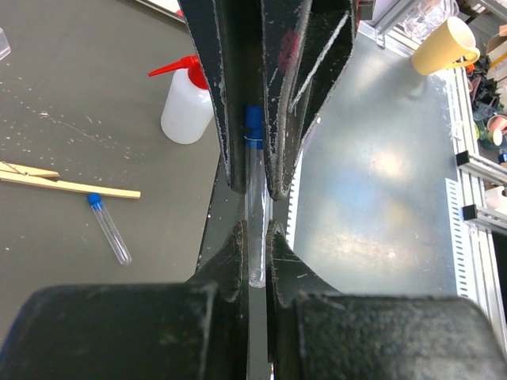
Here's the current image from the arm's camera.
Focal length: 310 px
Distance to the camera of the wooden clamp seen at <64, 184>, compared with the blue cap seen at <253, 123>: farther.
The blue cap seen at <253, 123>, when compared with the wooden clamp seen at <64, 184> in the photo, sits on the right.
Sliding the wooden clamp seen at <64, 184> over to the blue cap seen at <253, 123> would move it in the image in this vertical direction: up.
